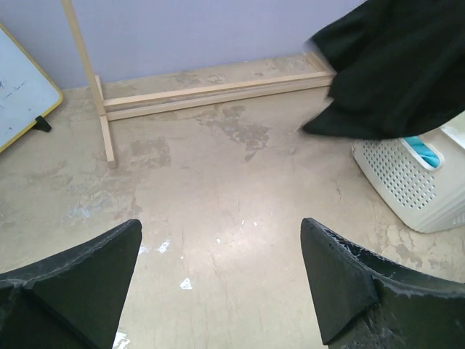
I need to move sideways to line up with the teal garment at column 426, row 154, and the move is thirty centimetres right.
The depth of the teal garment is forty-three centimetres.
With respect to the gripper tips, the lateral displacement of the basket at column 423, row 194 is thirty-two centimetres right.
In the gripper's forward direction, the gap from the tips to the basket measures twenty centimetres.
